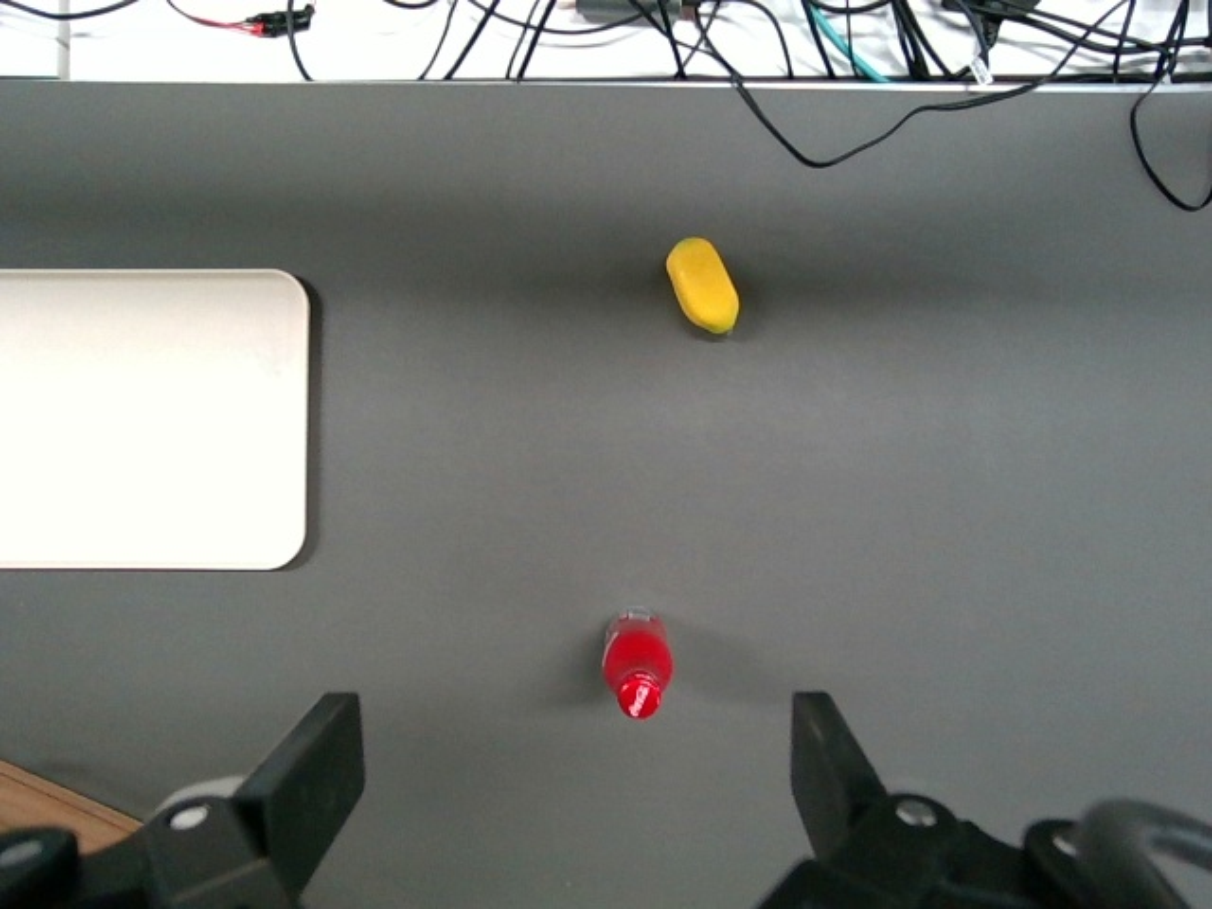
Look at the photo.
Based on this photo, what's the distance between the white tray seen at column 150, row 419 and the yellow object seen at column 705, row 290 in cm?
50.5

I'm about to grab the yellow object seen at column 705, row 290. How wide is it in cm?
4.7

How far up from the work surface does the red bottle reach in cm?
19.6

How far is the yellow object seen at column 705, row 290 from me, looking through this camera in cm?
60.8

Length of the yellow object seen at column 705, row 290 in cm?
8.4

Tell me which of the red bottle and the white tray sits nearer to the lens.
red bottle

